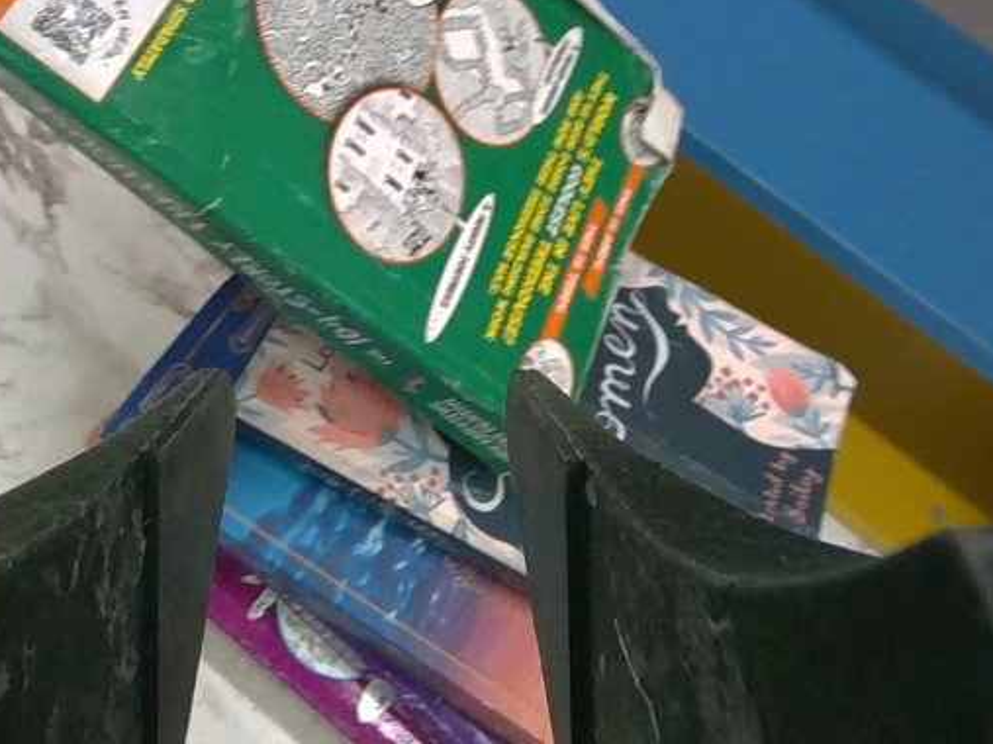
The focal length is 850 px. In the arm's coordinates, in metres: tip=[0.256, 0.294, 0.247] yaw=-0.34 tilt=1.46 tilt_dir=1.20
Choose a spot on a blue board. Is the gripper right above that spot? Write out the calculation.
Blue board: pixel (960, 190)
Spot straight below the gripper: (260, 590)
Error right in the image ≈ 0.291 m
Error up in the image ≈ 0.171 m
Image right, in the arm's axes = (cos(yaw), sin(yaw)) = (cos(-0.34), sin(-0.34)) = (0.943, -0.333)
Image up, in the arm's axes = (-sin(yaw), cos(yaw)) = (0.333, 0.943)
Move = error right · image right + error up · image up = 0.291 · (0.943, -0.333) + 0.171 · (0.333, 0.943) = (0.331, 0.064) m
New position = tip + move = (0.256, 0.294) + (0.331, 0.064) = (0.587, 0.358) m
Distance to move = √(0.331² + 0.064²) = 0.337 m
Lined up (within 0.02 m)? 0.337 ≥ 0.02, so no
